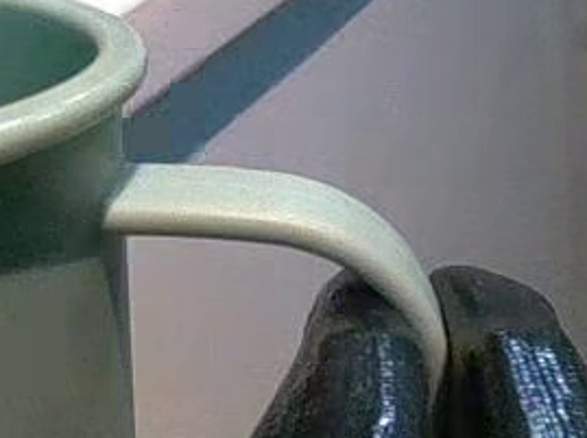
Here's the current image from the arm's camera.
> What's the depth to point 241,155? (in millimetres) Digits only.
412
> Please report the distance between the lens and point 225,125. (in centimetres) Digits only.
39.8
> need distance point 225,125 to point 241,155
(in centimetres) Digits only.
2.0
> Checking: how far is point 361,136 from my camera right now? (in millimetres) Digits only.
498
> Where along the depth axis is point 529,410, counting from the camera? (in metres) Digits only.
0.066
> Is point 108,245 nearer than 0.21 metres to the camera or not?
yes
